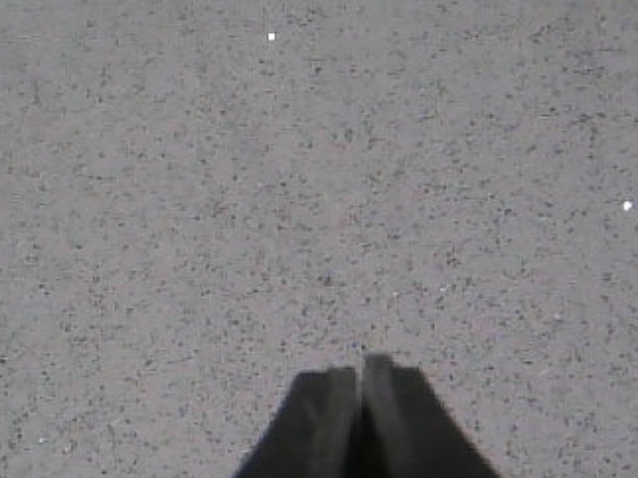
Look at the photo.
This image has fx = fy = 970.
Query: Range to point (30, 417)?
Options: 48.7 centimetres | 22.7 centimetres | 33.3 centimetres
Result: 48.7 centimetres
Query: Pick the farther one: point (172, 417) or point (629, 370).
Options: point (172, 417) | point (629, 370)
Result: point (172, 417)
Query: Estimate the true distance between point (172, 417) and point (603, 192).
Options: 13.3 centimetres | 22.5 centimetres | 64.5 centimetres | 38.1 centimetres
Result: 22.5 centimetres
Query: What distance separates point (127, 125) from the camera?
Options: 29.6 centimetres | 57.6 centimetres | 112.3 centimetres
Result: 57.6 centimetres
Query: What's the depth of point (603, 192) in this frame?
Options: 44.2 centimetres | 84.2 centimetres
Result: 44.2 centimetres
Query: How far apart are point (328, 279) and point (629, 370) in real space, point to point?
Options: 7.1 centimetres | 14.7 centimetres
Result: 14.7 centimetres
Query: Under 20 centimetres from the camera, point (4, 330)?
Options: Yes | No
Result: No
